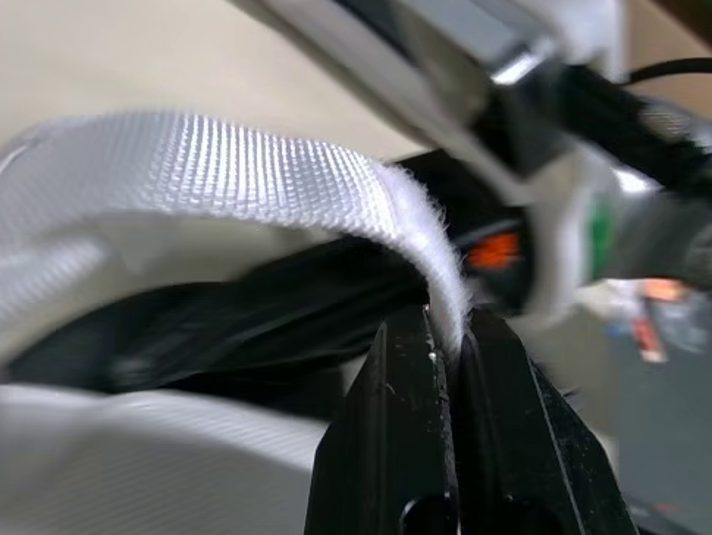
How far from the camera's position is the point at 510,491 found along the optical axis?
5.7 centimetres

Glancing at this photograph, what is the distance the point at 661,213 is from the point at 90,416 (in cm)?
17.9

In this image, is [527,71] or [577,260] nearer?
[527,71]

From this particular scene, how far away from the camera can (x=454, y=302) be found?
0.082 meters

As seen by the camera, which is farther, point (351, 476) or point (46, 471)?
point (46, 471)

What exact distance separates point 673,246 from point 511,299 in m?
0.080

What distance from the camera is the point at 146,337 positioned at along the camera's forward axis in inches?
4.77

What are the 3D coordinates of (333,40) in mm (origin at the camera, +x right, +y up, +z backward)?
(-10, 108, -279)

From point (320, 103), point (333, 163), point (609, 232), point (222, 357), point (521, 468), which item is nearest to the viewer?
point (521, 468)

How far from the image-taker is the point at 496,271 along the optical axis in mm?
154

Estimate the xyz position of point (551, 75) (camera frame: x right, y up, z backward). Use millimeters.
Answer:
(38, 37, -112)

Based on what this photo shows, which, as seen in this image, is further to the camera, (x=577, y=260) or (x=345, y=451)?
(x=577, y=260)

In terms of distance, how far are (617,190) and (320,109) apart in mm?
143

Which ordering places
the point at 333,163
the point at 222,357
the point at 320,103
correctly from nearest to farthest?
the point at 333,163 → the point at 222,357 → the point at 320,103

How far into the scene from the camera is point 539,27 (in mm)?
107

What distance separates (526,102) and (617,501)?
0.269ft

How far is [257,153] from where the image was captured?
79mm

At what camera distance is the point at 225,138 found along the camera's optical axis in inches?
3.12

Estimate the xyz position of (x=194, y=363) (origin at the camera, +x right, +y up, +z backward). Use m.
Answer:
(-0.033, -0.020, -0.120)

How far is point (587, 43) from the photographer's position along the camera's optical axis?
106 millimetres

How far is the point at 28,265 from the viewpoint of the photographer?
0.076 meters

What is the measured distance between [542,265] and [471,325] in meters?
0.089
